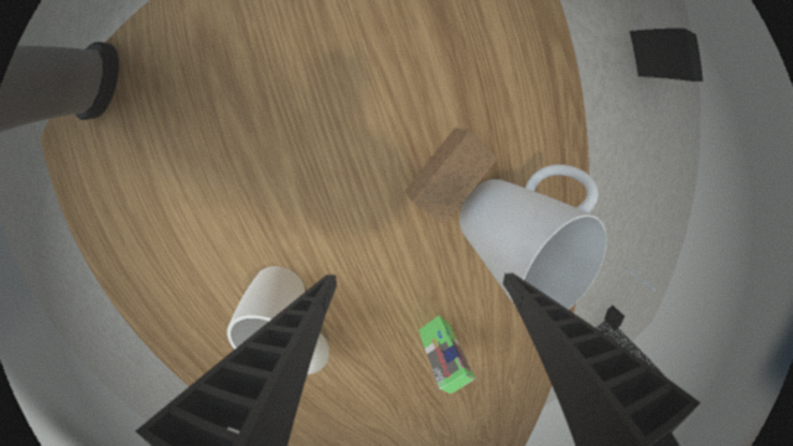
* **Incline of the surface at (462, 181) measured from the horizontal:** 0°
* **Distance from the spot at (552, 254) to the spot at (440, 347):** 16.0 centimeters
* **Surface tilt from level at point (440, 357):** 90°
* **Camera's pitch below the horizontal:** 65°
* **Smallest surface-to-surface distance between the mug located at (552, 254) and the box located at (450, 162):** 1.6 centimeters
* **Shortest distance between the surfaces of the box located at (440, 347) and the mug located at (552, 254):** 9.9 centimeters
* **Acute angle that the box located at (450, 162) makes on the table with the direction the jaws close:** 51°
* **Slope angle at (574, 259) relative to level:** 87°
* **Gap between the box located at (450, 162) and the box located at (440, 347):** 14.1 centimeters
